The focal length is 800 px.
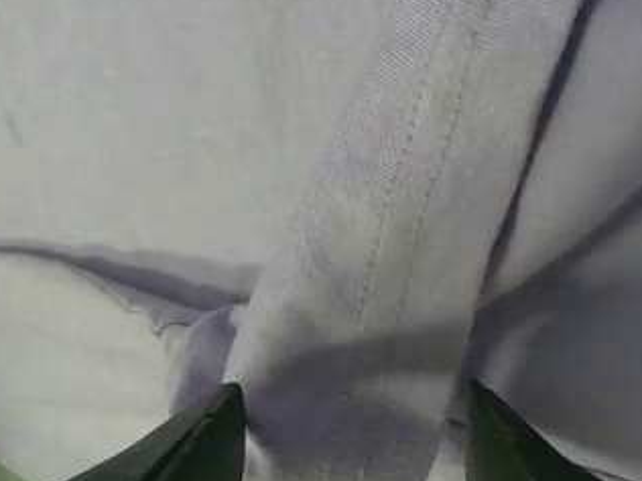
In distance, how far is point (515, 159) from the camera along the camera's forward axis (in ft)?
0.426

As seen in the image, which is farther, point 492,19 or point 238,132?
point 238,132

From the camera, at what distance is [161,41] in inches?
7.58

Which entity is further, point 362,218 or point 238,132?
point 238,132

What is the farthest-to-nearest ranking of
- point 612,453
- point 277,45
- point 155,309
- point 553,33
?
1. point 155,309
2. point 277,45
3. point 612,453
4. point 553,33

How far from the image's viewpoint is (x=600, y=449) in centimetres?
14.8

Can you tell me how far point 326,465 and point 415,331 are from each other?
3.2 cm

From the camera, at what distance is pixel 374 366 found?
14.4 centimetres

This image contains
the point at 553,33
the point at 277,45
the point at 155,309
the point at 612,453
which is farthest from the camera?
the point at 155,309

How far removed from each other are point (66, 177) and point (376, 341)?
0.139 metres

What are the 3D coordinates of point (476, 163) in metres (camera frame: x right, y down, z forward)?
(0.026, -0.013, 0.131)

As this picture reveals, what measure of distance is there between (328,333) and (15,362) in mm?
227

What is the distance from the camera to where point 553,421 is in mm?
153

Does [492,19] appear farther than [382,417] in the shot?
No

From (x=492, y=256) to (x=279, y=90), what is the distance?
0.060m

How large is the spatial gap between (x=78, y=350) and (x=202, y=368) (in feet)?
0.328

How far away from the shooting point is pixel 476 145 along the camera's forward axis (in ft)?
0.425

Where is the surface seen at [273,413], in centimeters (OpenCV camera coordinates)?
(-0.9, 3.2, 14.9)

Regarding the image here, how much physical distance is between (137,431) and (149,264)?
78 millimetres

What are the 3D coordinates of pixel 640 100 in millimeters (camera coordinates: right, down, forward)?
(49, -21, 120)

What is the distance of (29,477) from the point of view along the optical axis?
0.372m

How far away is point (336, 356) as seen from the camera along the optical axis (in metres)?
0.144

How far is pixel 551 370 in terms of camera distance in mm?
149
